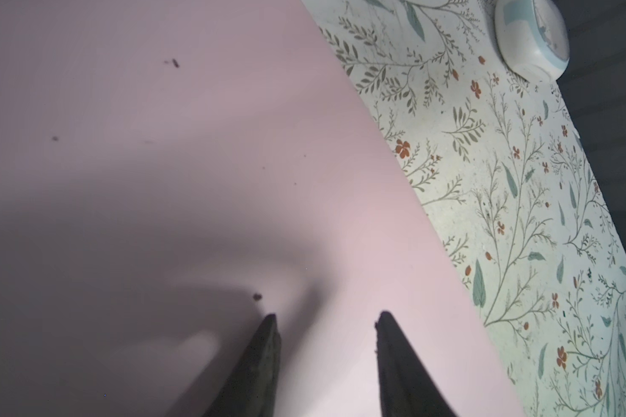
<question>What does the arm have to do, in the gripper's frame, to bring its fingertips to the white round clock? Reply in plain English.</question>
<answer>Looks like 0.210 m right, 0.072 m up and 0.251 m forward.</answer>
